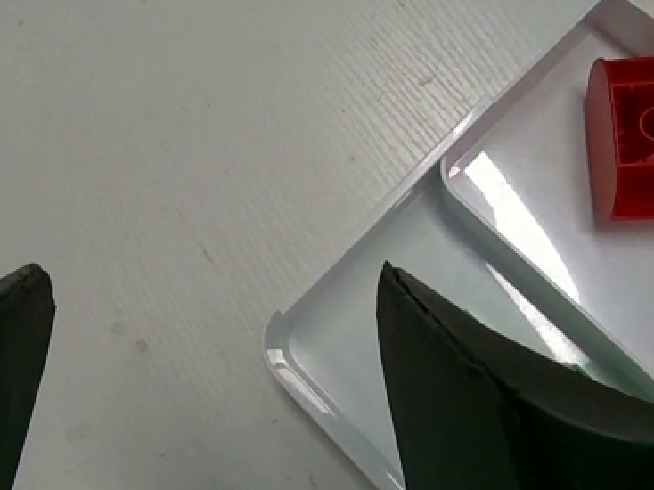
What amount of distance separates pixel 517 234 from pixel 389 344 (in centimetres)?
17.5

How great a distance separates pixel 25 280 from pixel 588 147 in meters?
0.24

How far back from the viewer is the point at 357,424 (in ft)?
1.00

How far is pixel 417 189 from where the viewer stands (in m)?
0.31

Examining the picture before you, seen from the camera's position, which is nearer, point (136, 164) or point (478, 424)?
point (478, 424)

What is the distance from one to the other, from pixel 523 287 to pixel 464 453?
21.4 cm

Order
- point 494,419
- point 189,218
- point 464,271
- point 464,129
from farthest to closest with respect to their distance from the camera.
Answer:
1. point 189,218
2. point 464,271
3. point 464,129
4. point 494,419

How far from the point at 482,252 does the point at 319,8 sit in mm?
139

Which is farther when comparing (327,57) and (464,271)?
(327,57)

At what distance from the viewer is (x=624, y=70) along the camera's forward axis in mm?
274

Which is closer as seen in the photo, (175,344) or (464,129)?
(464,129)

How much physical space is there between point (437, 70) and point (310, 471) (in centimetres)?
18.7

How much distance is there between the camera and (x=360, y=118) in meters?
0.32

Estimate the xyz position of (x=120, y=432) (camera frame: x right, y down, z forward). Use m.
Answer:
(-0.097, 0.088, 0.322)

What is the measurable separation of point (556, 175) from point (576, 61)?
51 mm

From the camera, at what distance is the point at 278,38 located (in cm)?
33.5

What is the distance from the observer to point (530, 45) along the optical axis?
31.8cm

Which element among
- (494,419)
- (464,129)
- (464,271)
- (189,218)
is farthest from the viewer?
(189,218)

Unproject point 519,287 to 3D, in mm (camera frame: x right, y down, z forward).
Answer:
(79, 17, 303)

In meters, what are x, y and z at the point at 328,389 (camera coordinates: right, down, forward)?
(0.000, 0.062, 0.309)

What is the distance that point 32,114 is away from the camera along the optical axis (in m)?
0.35

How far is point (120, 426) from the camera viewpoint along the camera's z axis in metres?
0.32

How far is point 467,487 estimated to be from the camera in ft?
0.32
